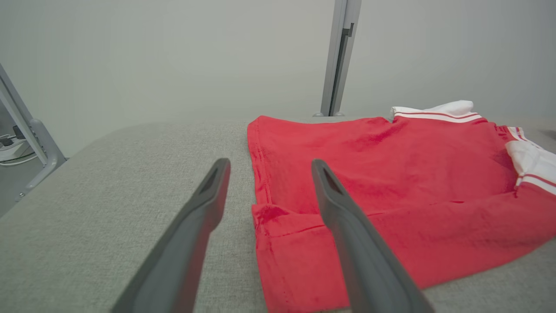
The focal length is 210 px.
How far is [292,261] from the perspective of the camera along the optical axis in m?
0.15

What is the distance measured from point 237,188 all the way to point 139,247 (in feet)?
0.34

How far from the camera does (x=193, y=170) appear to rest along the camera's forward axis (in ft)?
0.89

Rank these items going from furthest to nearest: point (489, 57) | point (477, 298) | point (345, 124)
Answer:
point (489, 57) > point (345, 124) > point (477, 298)

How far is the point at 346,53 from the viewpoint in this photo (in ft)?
2.00

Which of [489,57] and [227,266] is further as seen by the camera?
[489,57]

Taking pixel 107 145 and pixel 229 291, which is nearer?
pixel 229 291

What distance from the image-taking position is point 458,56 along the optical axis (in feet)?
1.98

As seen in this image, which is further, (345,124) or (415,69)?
(415,69)

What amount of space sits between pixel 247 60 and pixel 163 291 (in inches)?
25.19

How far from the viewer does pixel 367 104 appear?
698 mm

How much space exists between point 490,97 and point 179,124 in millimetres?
943

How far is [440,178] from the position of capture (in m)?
0.24

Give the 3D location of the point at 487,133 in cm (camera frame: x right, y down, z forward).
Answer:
(32.9, -2.5, 31.8)

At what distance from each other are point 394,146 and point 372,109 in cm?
46.2

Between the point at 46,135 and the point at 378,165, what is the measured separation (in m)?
1.12

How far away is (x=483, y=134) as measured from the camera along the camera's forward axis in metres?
0.32

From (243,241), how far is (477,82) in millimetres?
861

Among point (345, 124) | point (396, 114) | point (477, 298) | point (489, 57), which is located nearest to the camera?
point (477, 298)

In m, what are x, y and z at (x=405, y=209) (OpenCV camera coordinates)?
(0.112, 0.053, 0.183)

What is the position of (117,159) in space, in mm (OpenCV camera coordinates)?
(-233, 14, 303)

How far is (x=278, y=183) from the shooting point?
0.763ft

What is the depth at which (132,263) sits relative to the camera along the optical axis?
0.17 m
